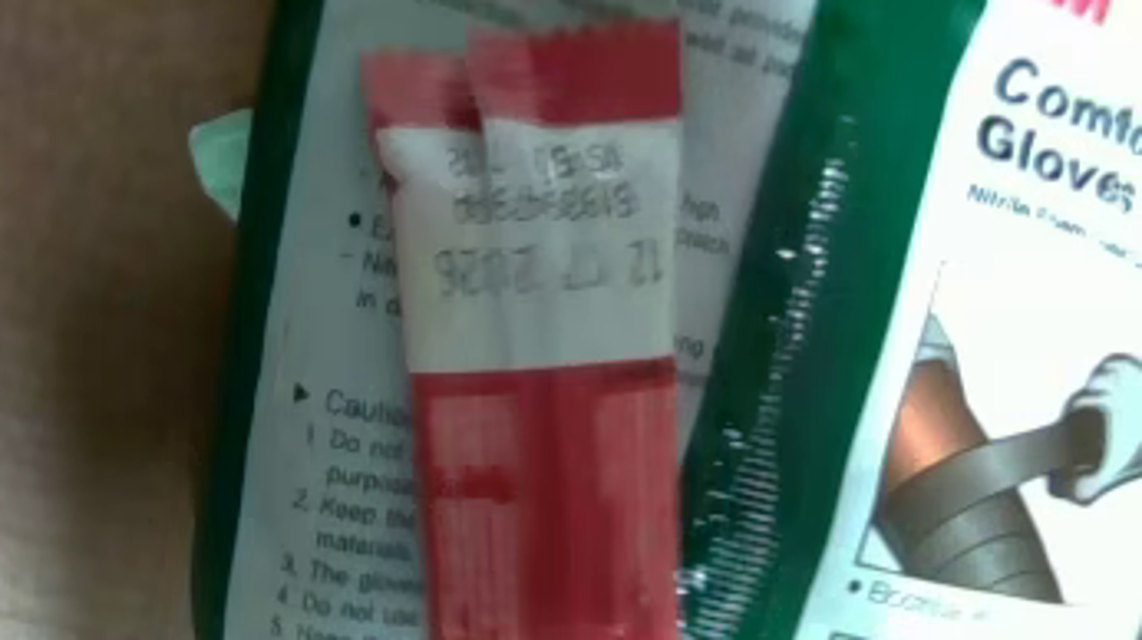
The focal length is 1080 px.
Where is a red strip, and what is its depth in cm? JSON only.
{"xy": [589, 77], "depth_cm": 10.7}
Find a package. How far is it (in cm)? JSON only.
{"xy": [523, 133], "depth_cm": 10.5}
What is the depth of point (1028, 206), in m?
0.127
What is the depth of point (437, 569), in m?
0.111
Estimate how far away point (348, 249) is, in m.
0.107
